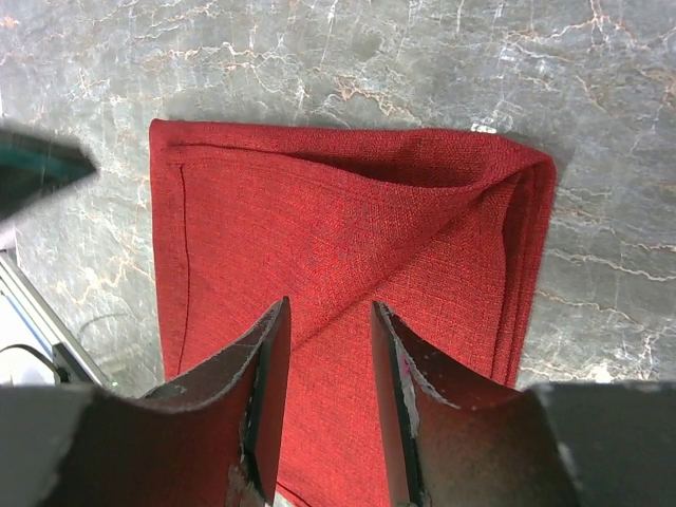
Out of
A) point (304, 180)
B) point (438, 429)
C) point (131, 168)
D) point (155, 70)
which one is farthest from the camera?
point (131, 168)

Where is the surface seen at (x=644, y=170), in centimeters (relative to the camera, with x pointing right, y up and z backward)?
(10.2, 2.8, -13.5)

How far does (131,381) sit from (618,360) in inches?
16.85

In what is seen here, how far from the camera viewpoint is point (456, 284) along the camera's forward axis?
0.182 m

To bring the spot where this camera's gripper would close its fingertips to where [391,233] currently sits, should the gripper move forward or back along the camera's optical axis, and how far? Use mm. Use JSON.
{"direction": "forward", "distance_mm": 44}

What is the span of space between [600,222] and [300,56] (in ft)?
0.512

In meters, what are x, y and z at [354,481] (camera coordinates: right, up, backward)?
(0.011, -0.139, -0.252)

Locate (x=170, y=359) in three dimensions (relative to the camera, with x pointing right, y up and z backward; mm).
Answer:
(-132, -84, -327)

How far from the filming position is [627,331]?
0.148 m

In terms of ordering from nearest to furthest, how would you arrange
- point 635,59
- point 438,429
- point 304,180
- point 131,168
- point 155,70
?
point 438,429, point 635,59, point 304,180, point 155,70, point 131,168

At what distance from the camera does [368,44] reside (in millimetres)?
185

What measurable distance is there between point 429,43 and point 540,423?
16.8 cm

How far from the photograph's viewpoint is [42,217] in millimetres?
478

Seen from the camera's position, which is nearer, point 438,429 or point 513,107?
point 438,429

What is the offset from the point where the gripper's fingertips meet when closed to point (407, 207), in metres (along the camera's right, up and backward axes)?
(0.033, 0.042, -0.034)

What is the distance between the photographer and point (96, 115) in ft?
1.141

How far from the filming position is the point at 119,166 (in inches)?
13.47

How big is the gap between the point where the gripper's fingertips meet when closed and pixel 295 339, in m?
0.105

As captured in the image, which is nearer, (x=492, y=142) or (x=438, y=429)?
(x=438, y=429)

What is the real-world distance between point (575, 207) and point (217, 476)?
14.6 centimetres

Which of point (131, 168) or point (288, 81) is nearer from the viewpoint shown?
point (288, 81)

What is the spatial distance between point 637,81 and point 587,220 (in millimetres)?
47

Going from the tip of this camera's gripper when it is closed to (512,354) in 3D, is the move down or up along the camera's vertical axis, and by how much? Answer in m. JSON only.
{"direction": "down", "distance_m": 0.022}

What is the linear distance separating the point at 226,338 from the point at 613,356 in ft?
0.741

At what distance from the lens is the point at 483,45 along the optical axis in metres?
0.156

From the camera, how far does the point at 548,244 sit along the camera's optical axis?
0.518 feet

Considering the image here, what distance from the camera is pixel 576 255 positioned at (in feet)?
0.502
